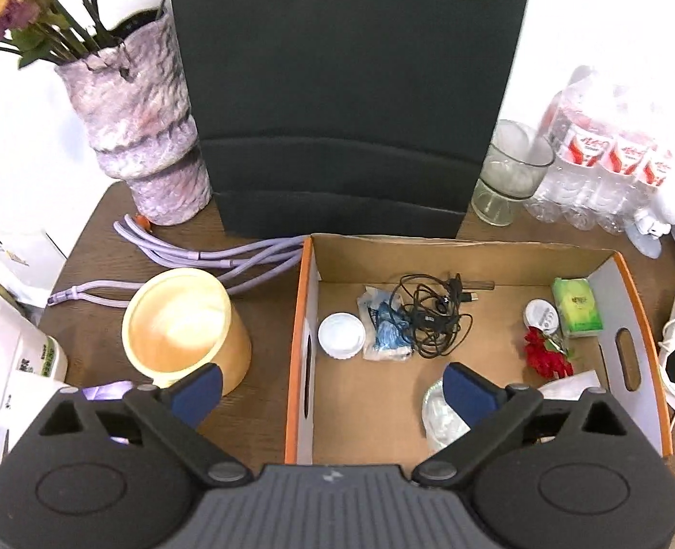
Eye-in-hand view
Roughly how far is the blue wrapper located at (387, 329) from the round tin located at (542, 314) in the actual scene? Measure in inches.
6.6 in.

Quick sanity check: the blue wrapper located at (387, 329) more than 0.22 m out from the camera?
Yes.

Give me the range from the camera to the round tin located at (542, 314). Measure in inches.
12.7 in.

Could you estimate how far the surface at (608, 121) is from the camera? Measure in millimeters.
276 mm.

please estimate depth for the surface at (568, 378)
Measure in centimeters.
25.1 cm.

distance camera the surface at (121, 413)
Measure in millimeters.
77 mm.

